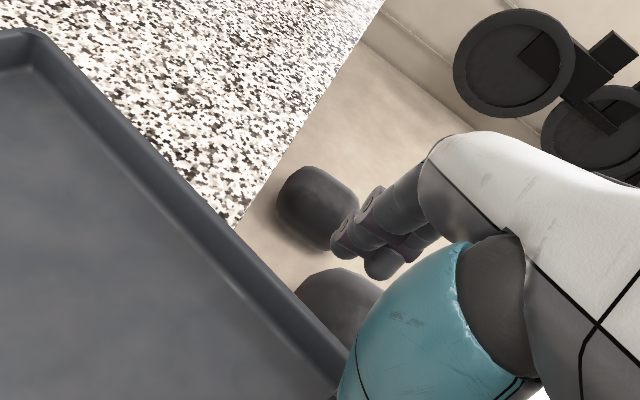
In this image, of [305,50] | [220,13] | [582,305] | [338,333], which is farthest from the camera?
[338,333]

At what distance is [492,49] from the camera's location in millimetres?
2146

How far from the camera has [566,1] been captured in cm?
227.4

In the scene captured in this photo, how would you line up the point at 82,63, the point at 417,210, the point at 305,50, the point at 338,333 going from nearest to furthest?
the point at 417,210 < the point at 82,63 < the point at 305,50 < the point at 338,333

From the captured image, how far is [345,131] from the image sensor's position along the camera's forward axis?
2.138m

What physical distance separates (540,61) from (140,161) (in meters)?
2.192

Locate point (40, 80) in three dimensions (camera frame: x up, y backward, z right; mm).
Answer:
(97, -365, -227)

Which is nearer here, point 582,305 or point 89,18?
point 582,305

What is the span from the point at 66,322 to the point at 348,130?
6.376 ft

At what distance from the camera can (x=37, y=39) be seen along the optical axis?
0.347 m

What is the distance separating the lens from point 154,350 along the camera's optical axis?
0.295 meters

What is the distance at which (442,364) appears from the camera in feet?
0.304

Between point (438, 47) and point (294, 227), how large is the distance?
1.655 metres

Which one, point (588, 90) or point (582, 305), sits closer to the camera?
point (582, 305)

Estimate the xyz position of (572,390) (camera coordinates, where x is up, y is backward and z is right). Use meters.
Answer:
(-0.031, -0.073, 0.041)

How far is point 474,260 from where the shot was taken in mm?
95

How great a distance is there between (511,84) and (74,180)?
2.270 meters

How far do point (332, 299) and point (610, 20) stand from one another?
2.143m

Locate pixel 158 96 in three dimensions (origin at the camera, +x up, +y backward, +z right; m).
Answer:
(0.101, -0.437, -0.157)

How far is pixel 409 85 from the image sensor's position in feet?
8.994

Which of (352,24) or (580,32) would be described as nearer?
(352,24)

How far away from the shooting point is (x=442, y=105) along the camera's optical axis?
2823 mm

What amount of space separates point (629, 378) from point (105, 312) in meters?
0.298
